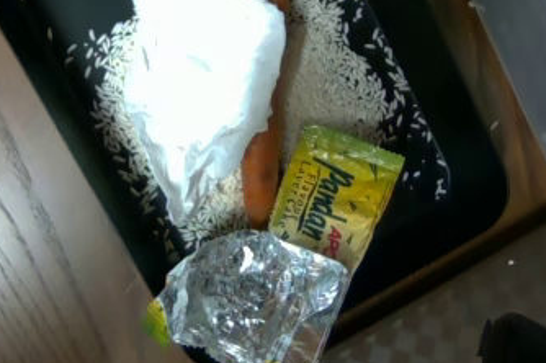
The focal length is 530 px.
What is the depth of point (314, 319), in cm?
25.4
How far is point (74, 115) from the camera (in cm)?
27.7
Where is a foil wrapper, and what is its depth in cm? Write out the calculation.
Pixel: (249, 298)
Edge pixels: (172, 269), (327, 331)
Span in the image = √((327 - 172)² + (331 - 269)²) = 167 px
Real span ≈ 8.0 cm
Distance from the camera = focal length · real span / span in the image = 530 · 8.0 / 167 = 25.4 cm
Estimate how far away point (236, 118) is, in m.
0.249
